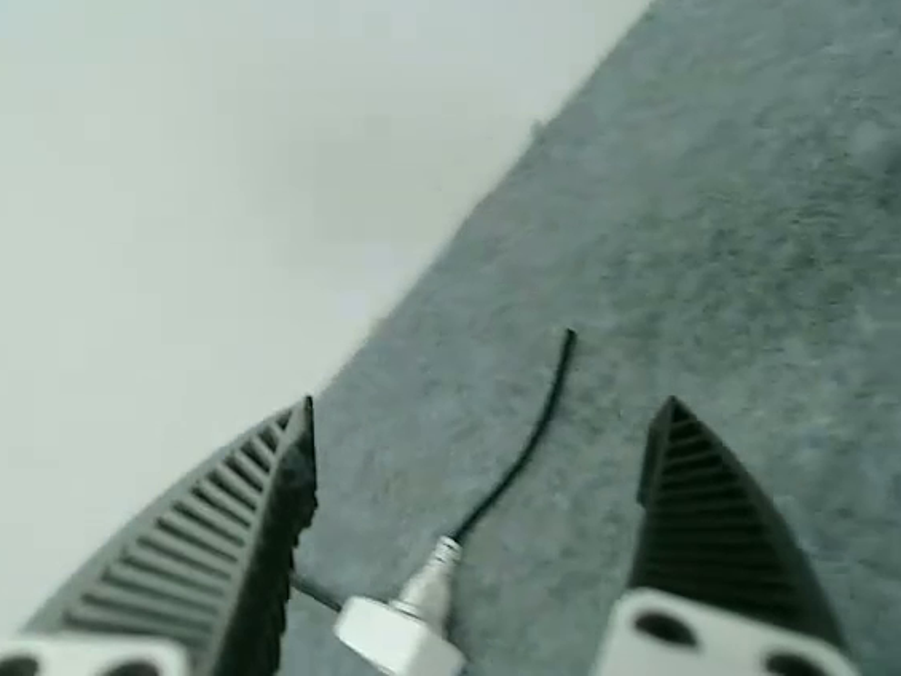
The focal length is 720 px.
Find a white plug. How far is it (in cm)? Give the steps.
Pixel: (399, 635)
Edges: (342, 611), (449, 606)
Span in the image = √((449 - 342)² + (611 - 606)²) = 107 px
True span ≈ 4.6 cm
Depth = focal length · true span / span in the image = 720 · 4.6 / 107 = 31.0 cm
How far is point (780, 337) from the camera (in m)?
0.303
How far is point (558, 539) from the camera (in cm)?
30.1
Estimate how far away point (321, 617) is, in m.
0.355
